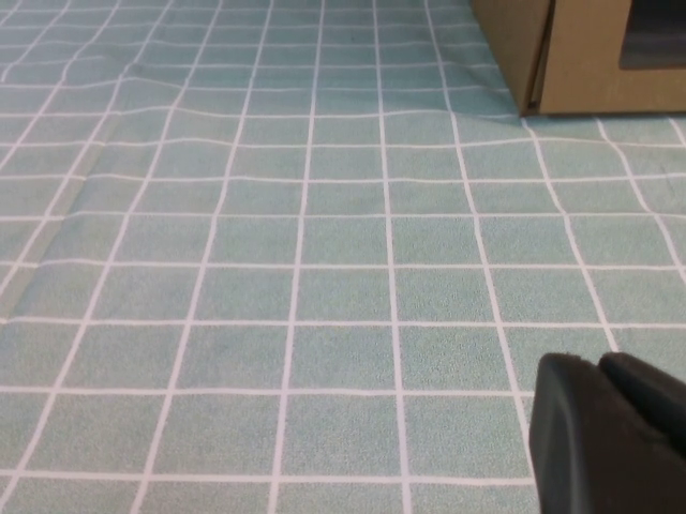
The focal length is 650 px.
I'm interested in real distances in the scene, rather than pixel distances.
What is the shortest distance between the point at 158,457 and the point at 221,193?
174 millimetres

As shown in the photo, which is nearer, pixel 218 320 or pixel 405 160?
pixel 218 320

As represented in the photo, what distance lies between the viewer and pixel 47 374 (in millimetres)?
281

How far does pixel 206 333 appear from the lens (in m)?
0.297

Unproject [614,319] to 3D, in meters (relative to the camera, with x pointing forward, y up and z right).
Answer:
(0.298, -0.026, 0.122)

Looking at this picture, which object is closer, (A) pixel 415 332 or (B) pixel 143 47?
(A) pixel 415 332

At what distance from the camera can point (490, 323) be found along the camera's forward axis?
297 millimetres

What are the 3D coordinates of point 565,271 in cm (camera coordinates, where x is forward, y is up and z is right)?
(32.3, -0.4, 10.8)

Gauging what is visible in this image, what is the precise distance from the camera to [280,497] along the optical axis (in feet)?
0.775

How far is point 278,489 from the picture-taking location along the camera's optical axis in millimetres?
238

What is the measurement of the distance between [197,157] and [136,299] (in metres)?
0.127

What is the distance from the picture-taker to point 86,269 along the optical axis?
33.2cm

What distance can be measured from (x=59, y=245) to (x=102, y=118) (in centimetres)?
13.8

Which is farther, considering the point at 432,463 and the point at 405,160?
the point at 405,160

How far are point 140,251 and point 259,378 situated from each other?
110 mm

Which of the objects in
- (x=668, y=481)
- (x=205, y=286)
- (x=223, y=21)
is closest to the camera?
(x=668, y=481)

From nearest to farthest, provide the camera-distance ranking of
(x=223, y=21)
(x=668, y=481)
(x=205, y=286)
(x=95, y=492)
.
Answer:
1. (x=668, y=481)
2. (x=95, y=492)
3. (x=205, y=286)
4. (x=223, y=21)

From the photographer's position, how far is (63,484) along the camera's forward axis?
0.793 ft

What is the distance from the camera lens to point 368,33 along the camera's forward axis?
55.0 cm

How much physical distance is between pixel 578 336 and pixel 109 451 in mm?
201

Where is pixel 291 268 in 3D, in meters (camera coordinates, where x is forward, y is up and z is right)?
(0.329, -0.002, -0.027)

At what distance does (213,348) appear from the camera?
29.0 centimetres

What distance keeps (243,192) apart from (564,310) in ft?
0.620
